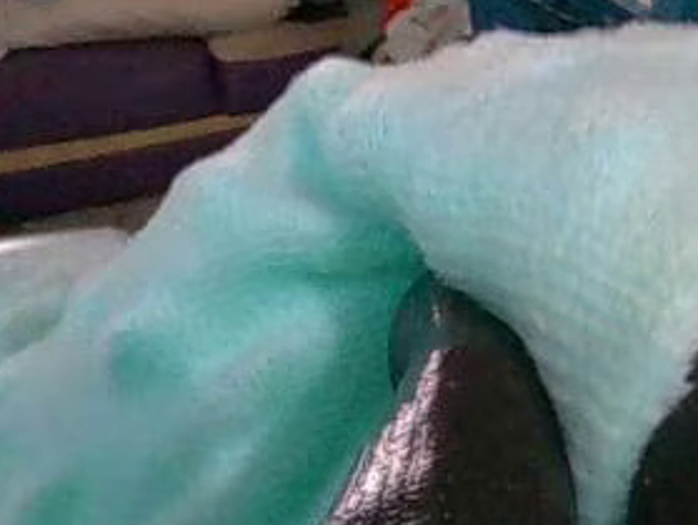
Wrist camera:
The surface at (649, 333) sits 6.6 centimetres from the camera.
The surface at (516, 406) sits 6.5 centimetres from the camera.
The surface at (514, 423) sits 6.4 centimetres from the camera.
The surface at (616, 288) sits 6.7 centimetres from the camera.
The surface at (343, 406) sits 10.6 centimetres from the camera.
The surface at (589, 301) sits 6.8 centimetres from the camera.
